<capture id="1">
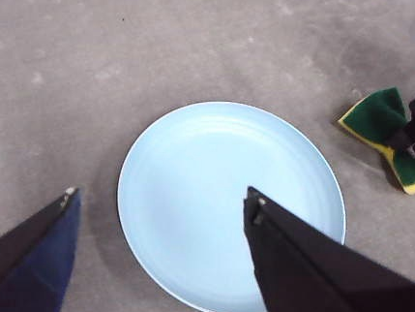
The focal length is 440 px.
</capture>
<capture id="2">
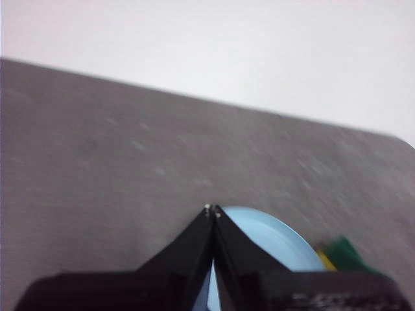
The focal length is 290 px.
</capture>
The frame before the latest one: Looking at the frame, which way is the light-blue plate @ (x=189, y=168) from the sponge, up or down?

down

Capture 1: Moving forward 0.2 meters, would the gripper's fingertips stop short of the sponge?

yes

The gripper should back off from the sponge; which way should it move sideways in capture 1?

left

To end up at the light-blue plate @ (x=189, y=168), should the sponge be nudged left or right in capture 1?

left

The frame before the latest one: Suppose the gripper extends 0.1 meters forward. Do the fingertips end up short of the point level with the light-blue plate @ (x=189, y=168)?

yes

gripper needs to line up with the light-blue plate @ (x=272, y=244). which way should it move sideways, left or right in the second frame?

right

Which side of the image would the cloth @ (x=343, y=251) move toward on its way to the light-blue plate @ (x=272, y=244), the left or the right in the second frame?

left

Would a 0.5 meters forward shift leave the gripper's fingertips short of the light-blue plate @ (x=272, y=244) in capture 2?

no

